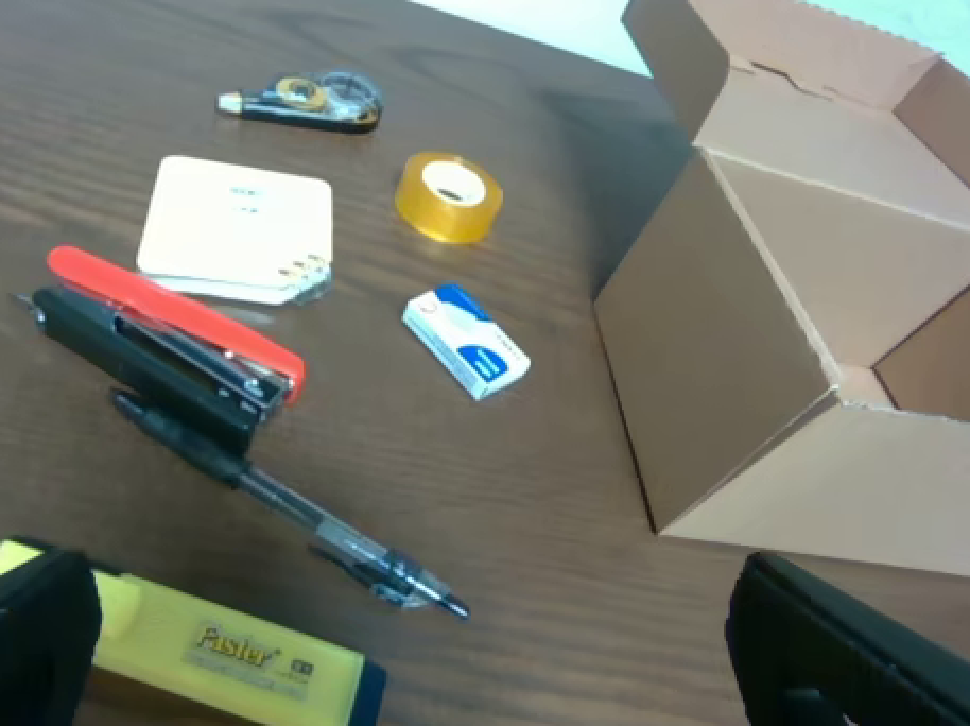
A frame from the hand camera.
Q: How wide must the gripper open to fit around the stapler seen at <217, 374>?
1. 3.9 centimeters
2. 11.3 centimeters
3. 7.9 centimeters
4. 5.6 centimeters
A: 1
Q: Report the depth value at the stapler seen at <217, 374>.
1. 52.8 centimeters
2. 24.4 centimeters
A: 2
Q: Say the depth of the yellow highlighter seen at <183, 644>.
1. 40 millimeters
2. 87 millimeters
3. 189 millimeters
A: 3
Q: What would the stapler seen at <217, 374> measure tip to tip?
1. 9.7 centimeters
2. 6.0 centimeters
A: 1
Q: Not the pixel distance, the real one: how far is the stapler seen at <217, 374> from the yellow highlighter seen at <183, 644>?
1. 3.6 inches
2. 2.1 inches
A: 1
